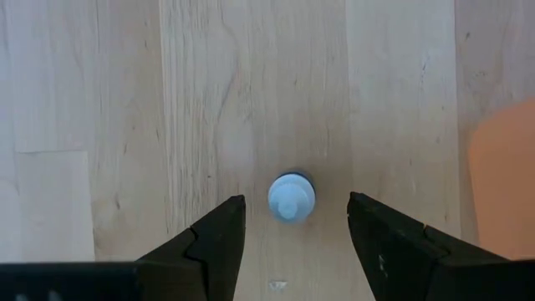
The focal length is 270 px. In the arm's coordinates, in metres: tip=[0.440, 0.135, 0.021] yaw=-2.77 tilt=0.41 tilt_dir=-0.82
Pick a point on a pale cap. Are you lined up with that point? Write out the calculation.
Pale cap: pixel (291, 199)
Going straight down, the gripper lands at: (294, 200)
Error right in the picture ≈ 0.000 m
Error up in the picture ≈ 0.003 m
Picture right, in the arm's axes = (cos(yaw), sin(yaw)) = (cos(-2.77), sin(-2.77)) = (-0.932, -0.363)
Picture up, in the arm's axes = (-sin(yaw), cos(yaw)) = (0.363, -0.932)
Move = error right × picture right + error up × picture up = 0.000 × (-0.932, -0.363) + 0.003 × (0.363, -0.932) = (0.001, -0.003) m
Goal = tip + move = (0.440, 0.135) + (0.001, -0.003) = (0.441, 0.132) m
Length of the move = √(0.001² + (-0.003)²) = 0.003 m
Lined up (within 0.02 m)? 0.003 < 0.02, so yes
